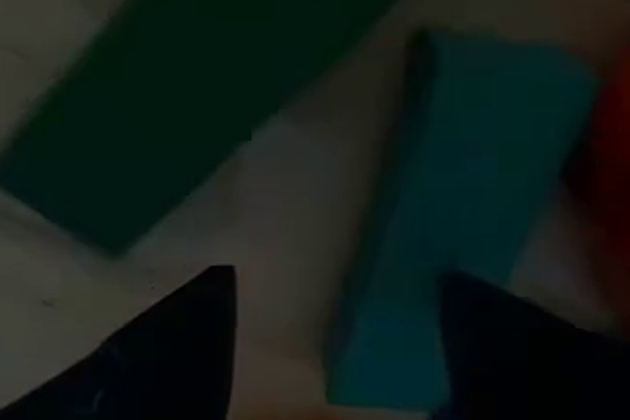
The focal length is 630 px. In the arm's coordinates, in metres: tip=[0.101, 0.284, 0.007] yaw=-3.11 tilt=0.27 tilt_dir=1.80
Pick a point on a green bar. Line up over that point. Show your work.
Green bar: pixel (242, 32)
Where the gripper would land: (338, 250)
Gap right in the picture ≈ -0.017 m
Gap up in the picture ≈ 0.045 m
Picture right, in the arm's axes = (cos(yaw), sin(yaw)) = (cos(-3.11), sin(-3.11)) = (-1.000, -0.032)
Picture up, in the arm's axes = (-sin(yaw), cos(yaw)) = (0.032, -1.000)
Move = gap right × picture right + gap up × picture up = -0.017 × (-1.000, -0.032) + 0.045 × (0.032, -1.000) = (0.018, -0.044) m
New position = tip + move = (0.101, 0.284) + (0.018, -0.044) = (0.119, 0.240) m
Length of the move = √(0.018² + (-0.044)²) = 0.048 m
Lined up before the move (within 0.02 m)? 0.048 ≥ 0.02, so no
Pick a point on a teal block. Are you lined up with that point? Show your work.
Teal block: pixel (455, 227)
Where the gripper would land: (338, 250)
Gap right in the picture ≈ 0.018 m
Gap up in the picture ≈ 0.010 m
Picture right, in the arm's axes = (cos(yaw), sin(yaw)) = (cos(-3.11), sin(-3.11)) = (-1.000, -0.032)
Picture up, in the arm's axes = (-sin(yaw), cos(yaw)) = (0.032, -1.000)
Move = gap right × picture right + gap up × picture up = 0.018 × (-1.000, -0.032) + 0.010 × (0.032, -1.000) = (-0.018, -0.011) m
New position = tip + move = (0.101, 0.284) + (-0.018, -0.011) = (0.083, 0.273) m
Length of the move = √((-0.018)² + (-0.011)²) = 0.021 m
Lined up (within 0.02 m)? 0.021 ≥ 0.02, so no
